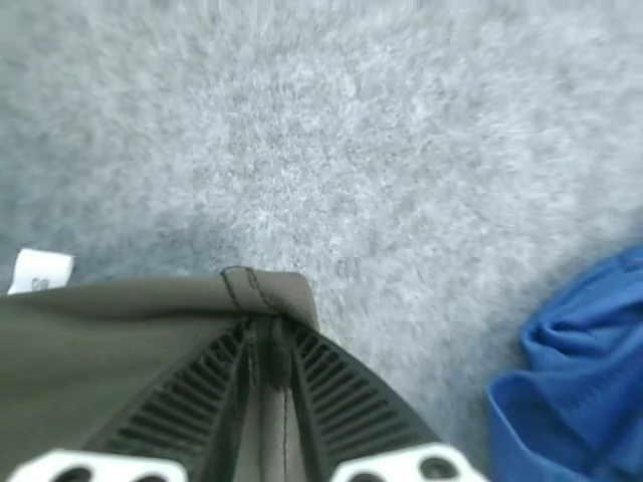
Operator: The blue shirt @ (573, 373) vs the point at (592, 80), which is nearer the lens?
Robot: The blue shirt @ (573, 373) is closer to the camera.
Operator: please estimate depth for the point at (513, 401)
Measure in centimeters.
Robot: 14.7 centimeters or so.
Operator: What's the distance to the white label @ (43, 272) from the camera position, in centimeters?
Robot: About 14.7 centimeters from the camera.
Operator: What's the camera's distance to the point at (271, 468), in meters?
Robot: It's roughly 0.140 meters from the lens.
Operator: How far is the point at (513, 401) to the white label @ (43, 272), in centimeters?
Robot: roughly 15.6 centimeters
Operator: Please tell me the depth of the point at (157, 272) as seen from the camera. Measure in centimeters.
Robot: The camera is 15.0 centimeters from the point at (157, 272).
